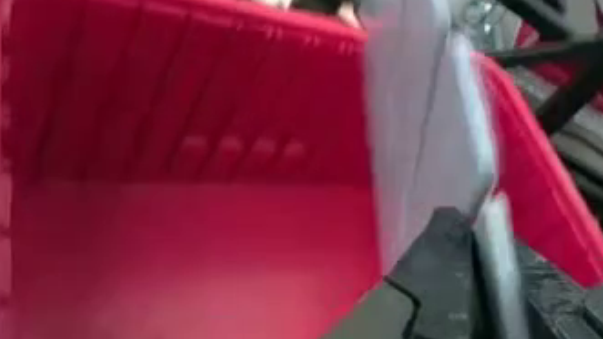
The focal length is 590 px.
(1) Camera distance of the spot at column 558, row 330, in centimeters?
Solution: Around 6.0 cm.
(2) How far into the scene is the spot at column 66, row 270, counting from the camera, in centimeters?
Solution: Around 47.8 cm.
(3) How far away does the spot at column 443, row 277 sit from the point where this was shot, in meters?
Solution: Around 0.075 m.
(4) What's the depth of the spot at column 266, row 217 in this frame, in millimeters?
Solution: Around 576 mm.
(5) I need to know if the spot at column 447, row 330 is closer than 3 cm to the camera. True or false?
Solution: False.
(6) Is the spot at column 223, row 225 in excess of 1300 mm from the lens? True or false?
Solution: False.
